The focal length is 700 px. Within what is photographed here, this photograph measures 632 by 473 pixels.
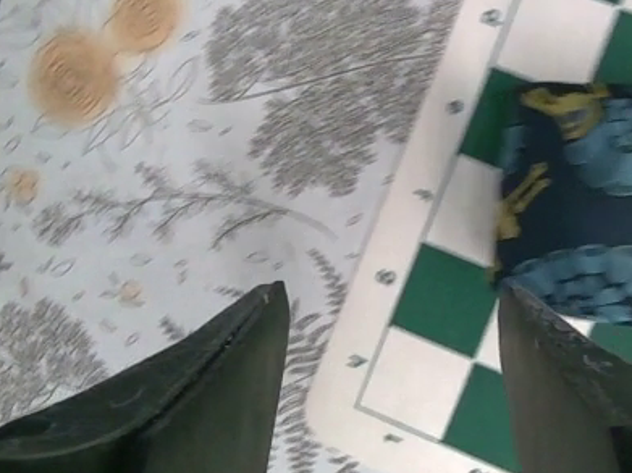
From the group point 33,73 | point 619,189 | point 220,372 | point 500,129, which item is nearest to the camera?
point 220,372

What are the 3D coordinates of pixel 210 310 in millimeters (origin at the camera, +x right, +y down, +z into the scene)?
(-43, 31, 300)

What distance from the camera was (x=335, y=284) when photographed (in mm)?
286

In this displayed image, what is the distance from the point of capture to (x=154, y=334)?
307 mm

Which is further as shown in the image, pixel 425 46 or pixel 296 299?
pixel 296 299

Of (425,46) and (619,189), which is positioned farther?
(425,46)

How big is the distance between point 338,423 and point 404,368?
0.037 meters

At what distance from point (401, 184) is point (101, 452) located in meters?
0.221

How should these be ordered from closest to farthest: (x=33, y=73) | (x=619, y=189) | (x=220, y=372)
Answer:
1. (x=220, y=372)
2. (x=619, y=189)
3. (x=33, y=73)

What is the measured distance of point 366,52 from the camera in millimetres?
273

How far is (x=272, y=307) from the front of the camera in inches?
5.33

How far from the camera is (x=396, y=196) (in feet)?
0.905

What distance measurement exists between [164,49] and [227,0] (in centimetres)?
3.3

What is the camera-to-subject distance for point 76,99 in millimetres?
305

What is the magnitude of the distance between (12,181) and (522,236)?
8.72 inches

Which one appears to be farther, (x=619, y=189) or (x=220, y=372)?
(x=619, y=189)

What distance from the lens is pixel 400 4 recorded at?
0.881 ft

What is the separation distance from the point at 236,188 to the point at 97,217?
0.063m

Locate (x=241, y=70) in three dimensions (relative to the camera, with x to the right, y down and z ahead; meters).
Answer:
(-0.030, -0.068, 0.287)

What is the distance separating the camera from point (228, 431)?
0.101m

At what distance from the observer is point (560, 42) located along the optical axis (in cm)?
25.5

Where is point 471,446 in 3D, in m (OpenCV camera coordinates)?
(0.063, 0.085, 0.279)

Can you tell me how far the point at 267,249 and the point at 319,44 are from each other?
0.282 ft
